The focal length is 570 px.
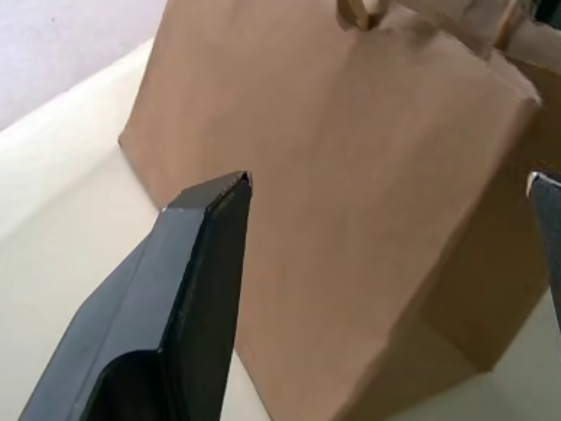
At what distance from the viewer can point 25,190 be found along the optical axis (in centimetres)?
26.4

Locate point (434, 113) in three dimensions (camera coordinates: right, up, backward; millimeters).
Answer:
(42, 27, -151)

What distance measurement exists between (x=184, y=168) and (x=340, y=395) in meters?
0.123

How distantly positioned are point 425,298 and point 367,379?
3.4cm

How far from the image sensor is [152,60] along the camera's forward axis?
0.286 metres

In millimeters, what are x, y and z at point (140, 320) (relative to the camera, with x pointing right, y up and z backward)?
(-15, -12, -66)

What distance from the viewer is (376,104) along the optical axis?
16.4 centimetres

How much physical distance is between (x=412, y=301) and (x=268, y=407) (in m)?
0.081

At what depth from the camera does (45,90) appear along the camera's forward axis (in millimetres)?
334

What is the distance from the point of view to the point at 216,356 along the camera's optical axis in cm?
7.9

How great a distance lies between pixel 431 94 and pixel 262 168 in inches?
3.02

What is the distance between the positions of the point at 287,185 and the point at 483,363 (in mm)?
118

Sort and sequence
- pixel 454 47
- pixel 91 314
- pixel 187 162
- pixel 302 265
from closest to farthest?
pixel 91 314 < pixel 454 47 < pixel 302 265 < pixel 187 162

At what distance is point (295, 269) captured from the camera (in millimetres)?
195

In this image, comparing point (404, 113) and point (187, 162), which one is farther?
point (187, 162)

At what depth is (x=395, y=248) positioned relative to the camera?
0.162m

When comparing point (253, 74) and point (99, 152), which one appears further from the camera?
point (99, 152)

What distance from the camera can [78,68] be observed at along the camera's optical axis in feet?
1.183

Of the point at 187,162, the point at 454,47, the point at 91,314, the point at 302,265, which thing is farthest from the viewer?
the point at 187,162

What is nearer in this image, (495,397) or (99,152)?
(495,397)

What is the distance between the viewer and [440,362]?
0.723 ft

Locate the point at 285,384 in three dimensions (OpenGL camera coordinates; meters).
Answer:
(0.002, -0.059, -0.202)

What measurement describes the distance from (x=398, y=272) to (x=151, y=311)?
10.6 cm
